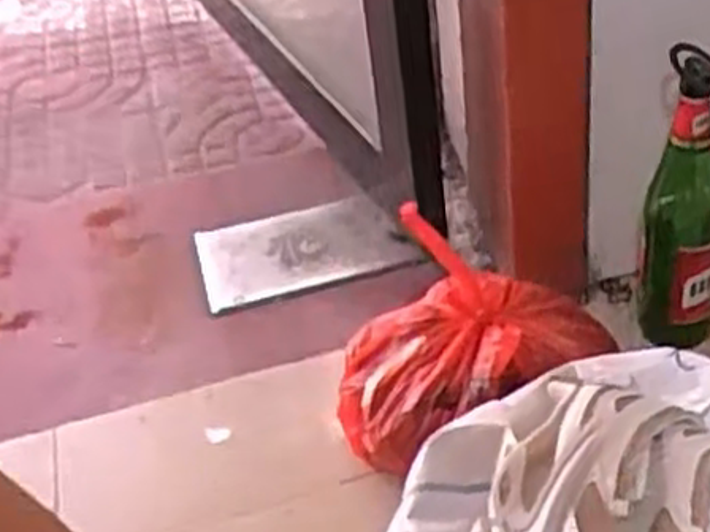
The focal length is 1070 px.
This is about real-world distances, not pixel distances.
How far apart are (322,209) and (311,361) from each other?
0.18 m

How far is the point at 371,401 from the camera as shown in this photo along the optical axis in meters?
0.87

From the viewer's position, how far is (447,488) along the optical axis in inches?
28.15

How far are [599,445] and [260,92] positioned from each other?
0.77 m

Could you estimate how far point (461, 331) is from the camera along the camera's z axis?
2.732 feet

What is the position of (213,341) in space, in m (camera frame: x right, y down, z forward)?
(-0.116, 0.065, 1.023)

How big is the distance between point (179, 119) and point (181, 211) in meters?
0.12

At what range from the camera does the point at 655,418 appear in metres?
0.57

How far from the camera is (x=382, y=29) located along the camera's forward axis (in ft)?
3.04

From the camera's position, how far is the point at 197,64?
1.36 meters

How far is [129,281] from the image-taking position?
1057mm

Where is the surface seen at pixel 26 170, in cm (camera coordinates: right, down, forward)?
(-32.7, -10.4, 124.7)

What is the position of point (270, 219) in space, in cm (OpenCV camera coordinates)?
(-7.3, -4.6, 107.4)

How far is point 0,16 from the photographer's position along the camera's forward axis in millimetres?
1437

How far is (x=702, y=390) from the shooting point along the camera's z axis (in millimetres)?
747
